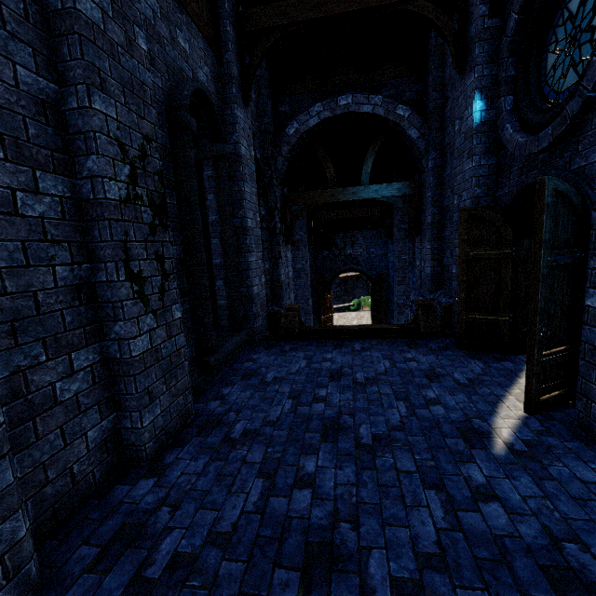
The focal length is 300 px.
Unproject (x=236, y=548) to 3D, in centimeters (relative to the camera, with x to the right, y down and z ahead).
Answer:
(-45, 180, 214)

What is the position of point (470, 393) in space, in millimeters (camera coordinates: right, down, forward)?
(2366, 1308, 4082)

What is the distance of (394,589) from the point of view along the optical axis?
1.83 m

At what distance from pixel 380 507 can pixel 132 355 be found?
2591 millimetres

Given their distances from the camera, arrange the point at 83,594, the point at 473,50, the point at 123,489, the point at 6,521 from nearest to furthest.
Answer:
the point at 6,521, the point at 83,594, the point at 123,489, the point at 473,50

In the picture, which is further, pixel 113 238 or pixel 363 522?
pixel 113 238

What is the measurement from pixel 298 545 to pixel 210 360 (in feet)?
9.48

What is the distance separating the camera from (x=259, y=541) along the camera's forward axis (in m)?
2.19

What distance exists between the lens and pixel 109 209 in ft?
8.82

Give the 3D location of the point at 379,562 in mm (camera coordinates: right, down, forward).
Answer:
(543, 1765, 1985)

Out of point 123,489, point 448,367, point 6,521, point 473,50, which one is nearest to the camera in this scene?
point 6,521

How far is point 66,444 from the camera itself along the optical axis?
250 centimetres

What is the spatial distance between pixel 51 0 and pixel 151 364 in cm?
324

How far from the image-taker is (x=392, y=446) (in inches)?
123

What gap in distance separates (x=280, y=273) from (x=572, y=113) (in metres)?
7.18

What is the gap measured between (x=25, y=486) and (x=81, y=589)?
2.66 feet

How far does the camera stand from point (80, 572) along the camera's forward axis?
205 centimetres

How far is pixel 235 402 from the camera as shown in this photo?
425 centimetres

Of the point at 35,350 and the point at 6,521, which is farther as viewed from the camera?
the point at 35,350

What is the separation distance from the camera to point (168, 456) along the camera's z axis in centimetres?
319

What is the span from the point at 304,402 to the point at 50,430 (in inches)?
108

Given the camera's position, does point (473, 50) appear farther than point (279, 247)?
No

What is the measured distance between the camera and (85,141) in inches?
102
